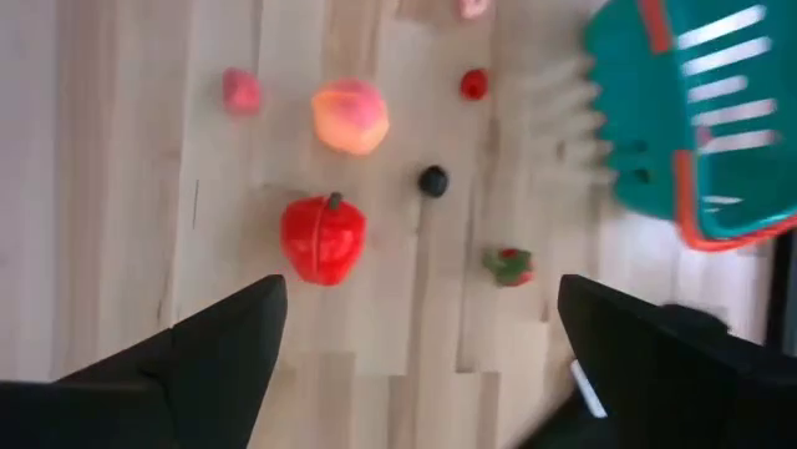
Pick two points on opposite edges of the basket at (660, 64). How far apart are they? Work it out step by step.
True size ≈ 15.4 cm
Edge pixels: (607, 125), (787, 125)
Size in pixels = 787 − 607 = 180 px
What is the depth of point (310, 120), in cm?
30.2
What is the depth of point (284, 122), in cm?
29.7
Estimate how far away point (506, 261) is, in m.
0.328
